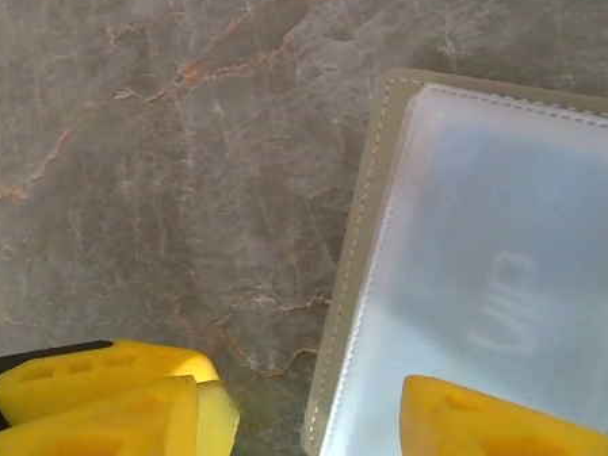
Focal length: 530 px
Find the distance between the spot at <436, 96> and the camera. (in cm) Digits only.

10.8

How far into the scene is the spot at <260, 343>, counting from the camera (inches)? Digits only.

6.6

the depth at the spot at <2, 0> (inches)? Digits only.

11.6

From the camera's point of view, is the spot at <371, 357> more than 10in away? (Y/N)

N

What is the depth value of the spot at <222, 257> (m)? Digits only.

0.177

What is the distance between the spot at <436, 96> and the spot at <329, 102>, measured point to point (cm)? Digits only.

4.3

